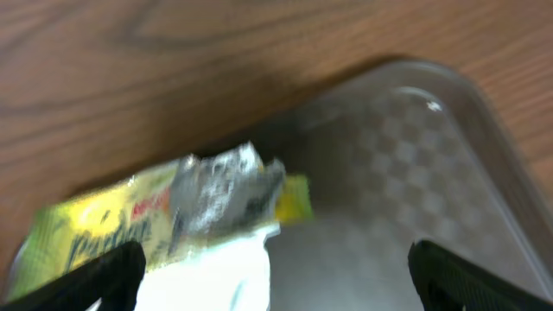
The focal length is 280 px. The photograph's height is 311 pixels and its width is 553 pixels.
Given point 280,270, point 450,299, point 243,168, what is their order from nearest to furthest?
point 450,299 < point 243,168 < point 280,270

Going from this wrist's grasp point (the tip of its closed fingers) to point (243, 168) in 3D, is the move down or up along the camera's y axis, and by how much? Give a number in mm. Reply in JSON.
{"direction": "up", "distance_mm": 27}

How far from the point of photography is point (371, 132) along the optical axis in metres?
0.184

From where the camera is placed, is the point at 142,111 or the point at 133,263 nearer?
the point at 133,263

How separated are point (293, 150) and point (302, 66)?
0.194 ft

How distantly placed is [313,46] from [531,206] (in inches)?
6.87

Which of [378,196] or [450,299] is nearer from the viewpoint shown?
[450,299]

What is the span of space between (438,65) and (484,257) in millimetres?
128

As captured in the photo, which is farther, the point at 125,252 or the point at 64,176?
the point at 64,176

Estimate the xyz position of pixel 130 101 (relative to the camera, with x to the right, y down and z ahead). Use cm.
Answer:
(-10.1, -3.7, 19.1)

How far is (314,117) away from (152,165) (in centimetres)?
11.1

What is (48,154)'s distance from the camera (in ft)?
0.608

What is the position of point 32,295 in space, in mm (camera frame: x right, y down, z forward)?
(-51, 29, 58)

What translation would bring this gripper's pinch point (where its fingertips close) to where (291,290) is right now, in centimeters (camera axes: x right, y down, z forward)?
(0.9, 4.8, 7.3)

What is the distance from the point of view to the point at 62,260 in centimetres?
14.2

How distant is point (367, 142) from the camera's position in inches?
7.21

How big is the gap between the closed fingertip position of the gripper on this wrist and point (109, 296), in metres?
0.051

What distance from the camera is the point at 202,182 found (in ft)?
0.476

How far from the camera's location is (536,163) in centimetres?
18.0

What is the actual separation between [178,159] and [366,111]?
128 millimetres

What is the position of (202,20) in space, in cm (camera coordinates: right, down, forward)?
(-5.5, -9.8, 20.1)

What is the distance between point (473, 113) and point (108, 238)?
23.4 cm

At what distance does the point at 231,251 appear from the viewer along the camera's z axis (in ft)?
0.516

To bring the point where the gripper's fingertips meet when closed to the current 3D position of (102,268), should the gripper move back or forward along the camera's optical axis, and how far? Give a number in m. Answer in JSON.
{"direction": "back", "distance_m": 0.022}

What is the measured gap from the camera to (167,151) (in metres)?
0.184

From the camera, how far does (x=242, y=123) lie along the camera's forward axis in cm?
18.7

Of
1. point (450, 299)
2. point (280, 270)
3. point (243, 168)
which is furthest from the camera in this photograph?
point (280, 270)
